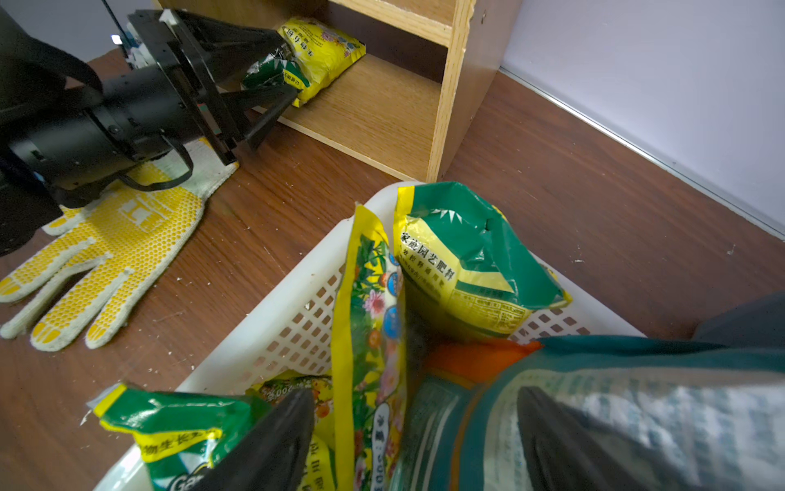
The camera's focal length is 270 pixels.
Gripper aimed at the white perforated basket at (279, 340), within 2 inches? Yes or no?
No.

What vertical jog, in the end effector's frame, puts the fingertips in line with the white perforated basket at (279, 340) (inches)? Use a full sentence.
In the tool frame, the vertical correction needed to align with the white perforated basket at (279, 340) is 1.6 inches down.

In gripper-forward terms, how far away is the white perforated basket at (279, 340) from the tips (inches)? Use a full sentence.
Moving straight along its axis, the tool tip reaches the level of the white perforated basket at (279, 340) after 2.7 inches.

